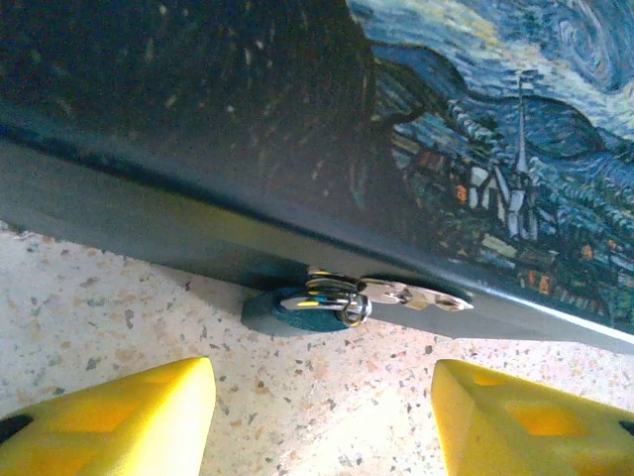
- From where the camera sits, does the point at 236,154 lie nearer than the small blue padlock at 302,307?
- yes
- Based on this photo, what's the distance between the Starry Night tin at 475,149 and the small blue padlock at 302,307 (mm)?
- about 52 mm
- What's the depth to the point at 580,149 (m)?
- about 0.08 m
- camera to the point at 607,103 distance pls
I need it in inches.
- about 4 in
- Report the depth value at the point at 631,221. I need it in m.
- about 0.09 m
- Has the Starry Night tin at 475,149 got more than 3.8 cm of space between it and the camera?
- yes
